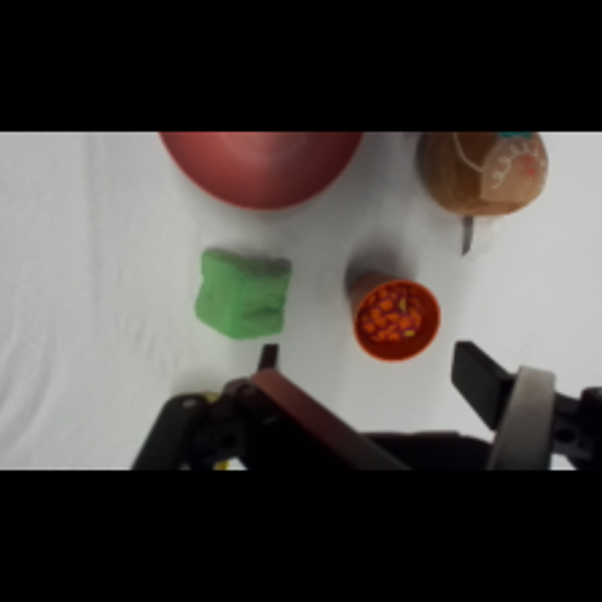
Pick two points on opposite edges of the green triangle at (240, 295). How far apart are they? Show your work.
Real size ≈ 9.0 cm
Edge pixels: (199, 289), (282, 302)
Apparent size = √((282 - 199)² + (302 - 289)²) = 84 px
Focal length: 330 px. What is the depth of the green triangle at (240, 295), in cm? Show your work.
Distance = focal length · real size / apparent size = 330 · 9.0 / 84 = 35.4 cm
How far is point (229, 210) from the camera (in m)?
0.341
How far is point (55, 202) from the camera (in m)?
0.327
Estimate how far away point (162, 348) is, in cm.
38.3
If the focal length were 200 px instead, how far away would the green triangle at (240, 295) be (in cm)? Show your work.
Distance = focal length · real size / apparent size = 200 · 9.0 / 84 = 21.4 cm
